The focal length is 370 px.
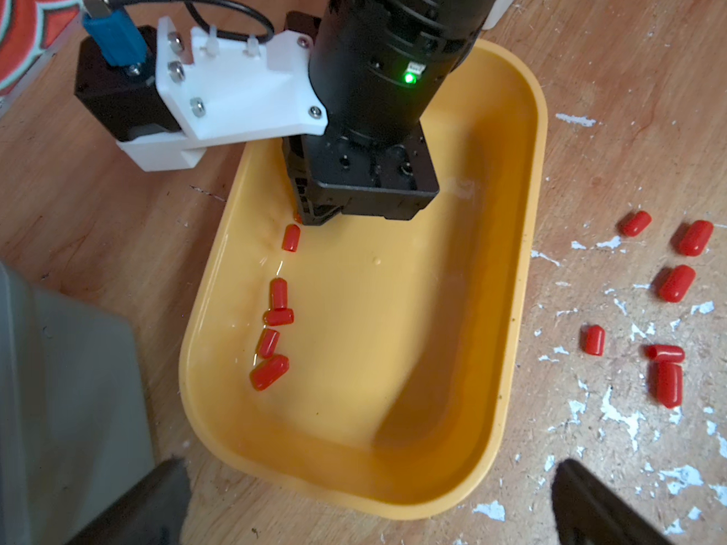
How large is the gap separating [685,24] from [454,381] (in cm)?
31.0

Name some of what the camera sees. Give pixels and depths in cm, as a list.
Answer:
- wooden table [687, 90]: 26.9 cm
- screw protection sleeves [279, 318]: 25.4 cm
- storage box [513, 318]: 18.8 cm

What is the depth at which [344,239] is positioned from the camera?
0.264 m

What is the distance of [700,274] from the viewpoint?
241mm

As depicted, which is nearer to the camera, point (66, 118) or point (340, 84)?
point (340, 84)

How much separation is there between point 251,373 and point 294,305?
0.166 feet

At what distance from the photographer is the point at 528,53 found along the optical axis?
11.32 inches

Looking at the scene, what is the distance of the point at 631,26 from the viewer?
0.285m

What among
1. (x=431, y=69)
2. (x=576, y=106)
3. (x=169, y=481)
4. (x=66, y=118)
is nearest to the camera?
(x=169, y=481)

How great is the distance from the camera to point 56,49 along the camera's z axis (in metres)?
0.339

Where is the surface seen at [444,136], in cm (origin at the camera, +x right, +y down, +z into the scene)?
(6.0, -9.5, 27.5)

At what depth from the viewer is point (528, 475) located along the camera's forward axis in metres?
0.224

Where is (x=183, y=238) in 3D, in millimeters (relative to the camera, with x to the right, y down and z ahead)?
(-136, -24, 279)

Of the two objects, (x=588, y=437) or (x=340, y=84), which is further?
(x=588, y=437)

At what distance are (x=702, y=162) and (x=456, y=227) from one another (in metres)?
0.175

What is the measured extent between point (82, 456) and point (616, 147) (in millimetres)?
366

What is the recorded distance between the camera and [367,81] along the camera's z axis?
15.0 centimetres

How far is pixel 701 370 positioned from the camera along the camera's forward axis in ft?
0.749
